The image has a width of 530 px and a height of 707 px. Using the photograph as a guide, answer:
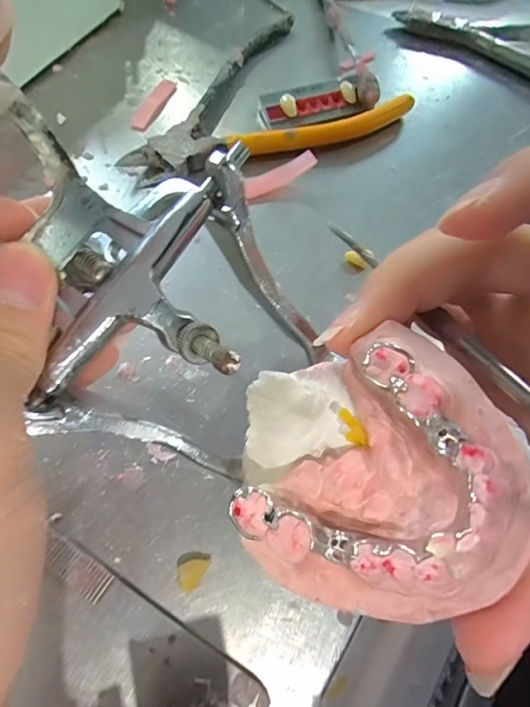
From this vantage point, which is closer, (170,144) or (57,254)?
(57,254)

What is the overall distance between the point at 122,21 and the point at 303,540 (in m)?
0.306

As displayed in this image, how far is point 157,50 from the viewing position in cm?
24.6

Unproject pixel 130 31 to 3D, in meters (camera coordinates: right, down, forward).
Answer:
(-0.080, -0.192, 0.254)

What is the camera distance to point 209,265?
19.1cm

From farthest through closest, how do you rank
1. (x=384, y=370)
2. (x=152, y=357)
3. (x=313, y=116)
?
(x=313, y=116), (x=152, y=357), (x=384, y=370)

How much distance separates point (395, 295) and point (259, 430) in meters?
0.050

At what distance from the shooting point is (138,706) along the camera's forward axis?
129 mm

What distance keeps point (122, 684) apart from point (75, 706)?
0.014 m

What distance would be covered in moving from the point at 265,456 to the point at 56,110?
0.217 meters

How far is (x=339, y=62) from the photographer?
0.819 feet

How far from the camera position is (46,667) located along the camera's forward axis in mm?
130

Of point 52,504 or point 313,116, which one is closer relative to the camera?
point 52,504

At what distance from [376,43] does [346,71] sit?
0.145ft

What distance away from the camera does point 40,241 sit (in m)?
0.110

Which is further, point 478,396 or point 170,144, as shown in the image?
point 170,144

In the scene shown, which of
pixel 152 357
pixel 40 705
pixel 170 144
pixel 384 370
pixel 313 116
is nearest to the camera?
pixel 384 370

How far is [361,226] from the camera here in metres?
0.203

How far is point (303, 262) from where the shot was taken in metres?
0.195

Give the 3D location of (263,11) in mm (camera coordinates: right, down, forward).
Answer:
(-1, -216, 270)

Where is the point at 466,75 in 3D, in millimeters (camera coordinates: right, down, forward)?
(119, -165, 253)

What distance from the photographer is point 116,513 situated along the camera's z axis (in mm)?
148
